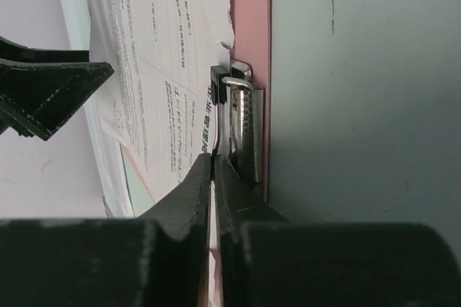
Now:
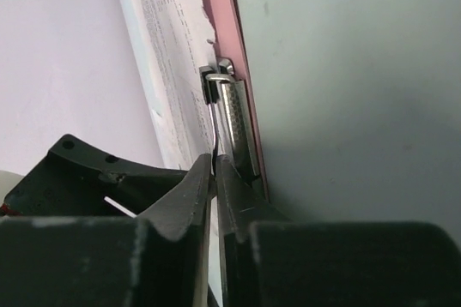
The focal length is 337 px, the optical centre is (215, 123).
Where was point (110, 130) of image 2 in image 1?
hidden
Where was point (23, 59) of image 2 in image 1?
out of view
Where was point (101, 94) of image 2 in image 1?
hidden
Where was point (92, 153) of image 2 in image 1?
moved
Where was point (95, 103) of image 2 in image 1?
hidden
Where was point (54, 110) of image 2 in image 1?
out of view
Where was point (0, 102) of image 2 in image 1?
out of view
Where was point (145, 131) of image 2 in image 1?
hidden
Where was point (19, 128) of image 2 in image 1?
out of view
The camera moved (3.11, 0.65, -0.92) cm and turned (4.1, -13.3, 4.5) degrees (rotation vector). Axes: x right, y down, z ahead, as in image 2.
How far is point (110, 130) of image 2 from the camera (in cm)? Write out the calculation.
In image 1: hidden, so can't triangulate
Estimated depth ~ 88.1 cm
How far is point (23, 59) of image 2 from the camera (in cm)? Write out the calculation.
In image 1: out of view, so can't triangulate
Estimated depth ~ 83.5 cm
